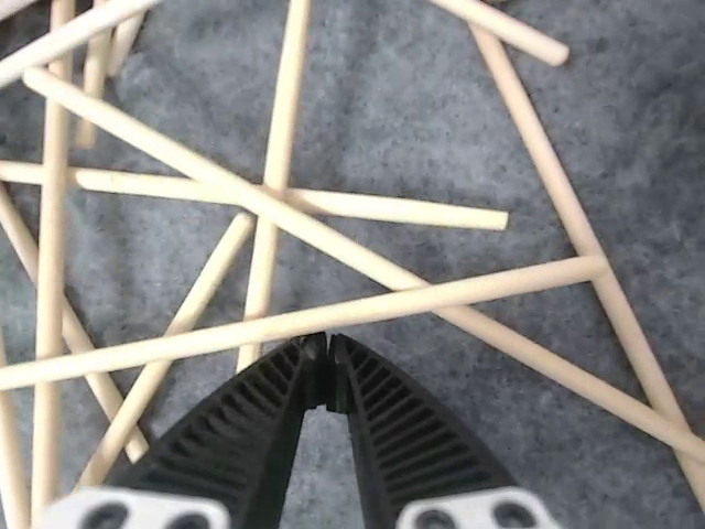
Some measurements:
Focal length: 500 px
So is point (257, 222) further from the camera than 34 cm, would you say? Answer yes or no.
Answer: No
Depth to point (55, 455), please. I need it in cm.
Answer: Approx. 13.5 cm
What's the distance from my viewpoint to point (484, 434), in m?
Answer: Approx. 0.133 m
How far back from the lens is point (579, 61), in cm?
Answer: Approx. 14.1 cm
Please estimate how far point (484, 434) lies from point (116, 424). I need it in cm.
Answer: Approx. 9.8 cm
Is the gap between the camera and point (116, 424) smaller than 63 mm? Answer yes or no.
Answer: No
